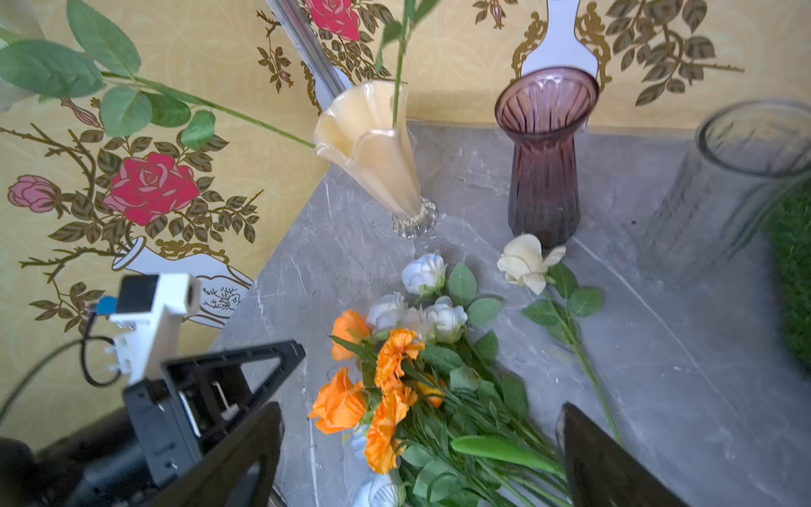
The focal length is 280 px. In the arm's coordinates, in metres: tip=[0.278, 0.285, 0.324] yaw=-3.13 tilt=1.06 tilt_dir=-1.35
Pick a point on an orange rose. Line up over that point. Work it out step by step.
Orange rose: at (339, 405)
Spot straight below the gripper: (500, 439)
Error right in the image: about -0.156 m
Error up in the image: about 0.026 m
Image right, in the arm's axes = (cos(yaw), sin(yaw)) = (cos(-3.13), sin(-3.13)) = (-1.000, -0.012)
Image up, in the arm's axes = (-sin(yaw), cos(yaw)) = (0.012, -1.000)
Move = error right * image right + error up * image up = -0.156 * (-1.000, -0.012) + 0.026 * (0.012, -1.000) = (0.156, -0.024) m
Target = tip + move = (0.278, 0.285) + (0.156, -0.024) = (0.434, 0.261) m
Distance to move = sqrt(0.156^2 + (-0.024)^2) = 0.158 m
Lined up to begin with (within 0.02 m)? 0.158 >= 0.02, so no
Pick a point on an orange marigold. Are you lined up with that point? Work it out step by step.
Orange marigold: at (398, 347)
Spot straight below the gripper: (500, 439)
Error right in the image: about -0.093 m
Error up in the image: about 0.081 m
Image right, in the arm's axes = (cos(yaw), sin(yaw)) = (cos(-3.13), sin(-3.13)) = (-1.000, -0.012)
Image up, in the arm's axes = (-sin(yaw), cos(yaw)) = (0.012, -1.000)
Move = error right * image right + error up * image up = -0.093 * (-1.000, -0.012) + 0.081 * (0.012, -1.000) = (0.094, -0.080) m
Target = tip + move = (0.278, 0.285) + (0.094, -0.080) = (0.372, 0.205) m
Distance to move = sqrt(0.094^2 + (-0.080)^2) = 0.123 m
Lined up (within 0.02 m)? 0.123 >= 0.02, so no
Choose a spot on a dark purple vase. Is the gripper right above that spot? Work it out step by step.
Dark purple vase: at (545, 106)
Spot straight below the gripper: (500, 439)
Error right in the image: about 0.107 m
Error up in the image: about 0.299 m
Image right, in the arm's axes = (cos(yaw), sin(yaw)) = (cos(-3.13), sin(-3.13)) = (-1.000, -0.012)
Image up, in the arm's axes = (-sin(yaw), cos(yaw)) = (0.012, -1.000)
Move = error right * image right + error up * image up = 0.107 * (-1.000, -0.012) + 0.299 * (0.012, -1.000) = (-0.103, -0.300) m
Target = tip + move = (0.278, 0.285) + (-0.103, -0.300) = (0.175, -0.015) m
Distance to move = sqrt((-0.103)^2 + (-0.300)^2) = 0.317 m
Lined up (within 0.02 m)? 0.317 >= 0.02, so no
